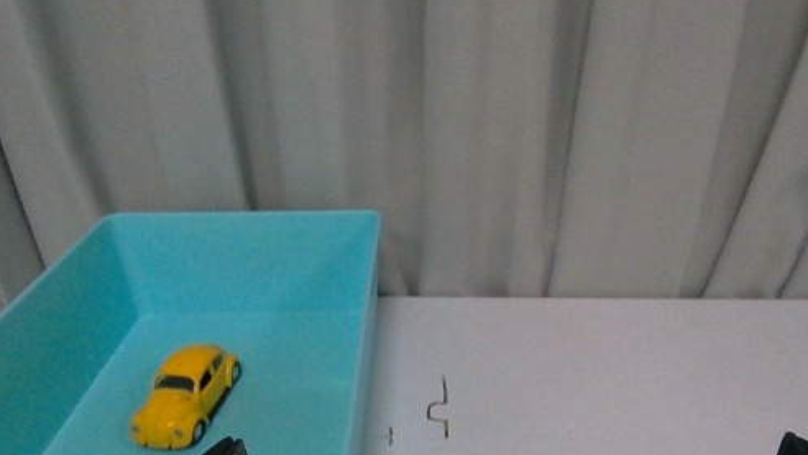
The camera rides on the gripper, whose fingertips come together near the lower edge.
Operator: how far ahead of the gripper tips is the yellow beetle toy located at <186, 395> along its axis
Give it in centimetres.
Robot: About 27.9 centimetres
